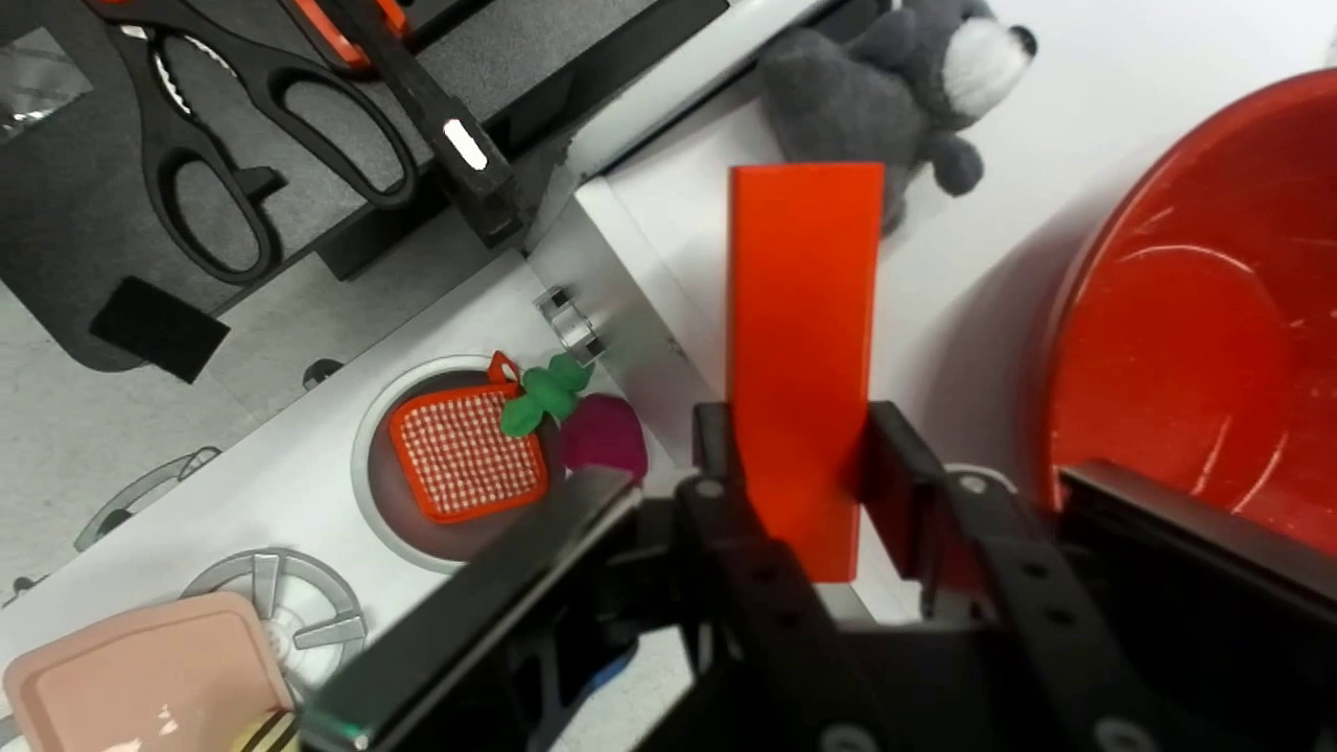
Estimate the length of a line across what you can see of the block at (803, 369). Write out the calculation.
Real size ~ 2.9 cm
Opposite edges: (727, 365), (868, 374)
Size in pixels = sqrt((868 - 727)**2 + (374 - 365)**2) = 141 px
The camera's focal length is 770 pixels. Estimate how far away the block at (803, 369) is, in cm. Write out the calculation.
Distance from the camera = focal length * real size / size in pixels = 770 * 2.9 / 141 = 15.8 cm
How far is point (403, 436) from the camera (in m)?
0.578
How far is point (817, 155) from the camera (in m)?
0.173
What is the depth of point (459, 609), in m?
0.097
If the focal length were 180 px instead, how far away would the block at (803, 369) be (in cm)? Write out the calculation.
Distance from the camera = focal length * real size / size in pixels = 180 * 2.9 / 141 = 3.7 cm
